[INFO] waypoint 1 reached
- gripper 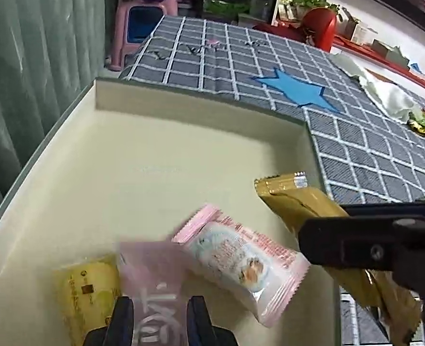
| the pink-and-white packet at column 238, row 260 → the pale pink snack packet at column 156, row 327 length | 2.3 inches |
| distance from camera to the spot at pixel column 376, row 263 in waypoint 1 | 3.2 inches |
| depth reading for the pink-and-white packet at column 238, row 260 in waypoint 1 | 6.3 inches |
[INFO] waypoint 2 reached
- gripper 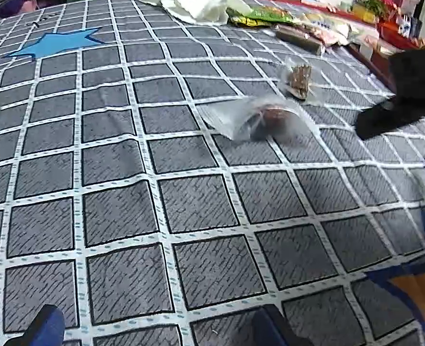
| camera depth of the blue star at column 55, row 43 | 11.9 inches |
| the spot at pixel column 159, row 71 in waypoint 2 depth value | 9.8 inches |
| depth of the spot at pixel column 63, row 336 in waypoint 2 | 3.5 inches |
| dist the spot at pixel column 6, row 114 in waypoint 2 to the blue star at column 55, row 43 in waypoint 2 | 6.2 inches |
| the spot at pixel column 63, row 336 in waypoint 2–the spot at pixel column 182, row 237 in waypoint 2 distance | 2.8 inches |
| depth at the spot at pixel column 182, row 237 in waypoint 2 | 5.4 inches |
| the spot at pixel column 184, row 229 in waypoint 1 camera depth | 6.8 inches |
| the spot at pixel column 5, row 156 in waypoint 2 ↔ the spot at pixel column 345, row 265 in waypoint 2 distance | 8.5 inches |
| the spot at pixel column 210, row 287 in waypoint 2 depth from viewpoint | 4.8 inches |
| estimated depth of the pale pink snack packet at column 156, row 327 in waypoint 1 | 4.9 inches |
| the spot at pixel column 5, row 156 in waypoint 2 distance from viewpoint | 6.3 inches |
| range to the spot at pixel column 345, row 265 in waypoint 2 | 5.5 inches |
